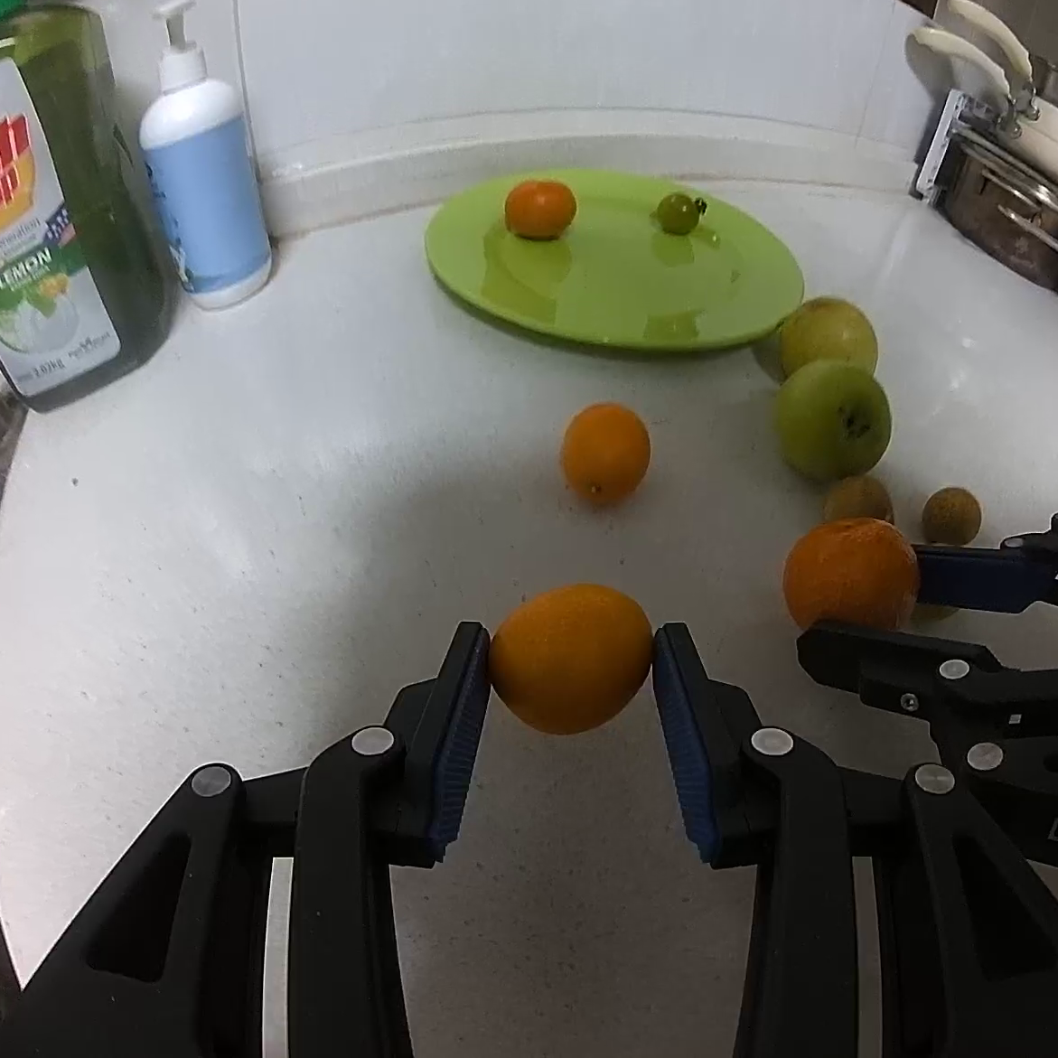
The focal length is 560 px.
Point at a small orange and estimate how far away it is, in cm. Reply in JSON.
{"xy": [569, 656], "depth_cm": 10.9}
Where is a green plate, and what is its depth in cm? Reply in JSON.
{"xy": [624, 285], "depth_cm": 29.0}
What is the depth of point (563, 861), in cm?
12.9
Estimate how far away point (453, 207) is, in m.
0.31
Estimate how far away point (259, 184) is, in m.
0.29
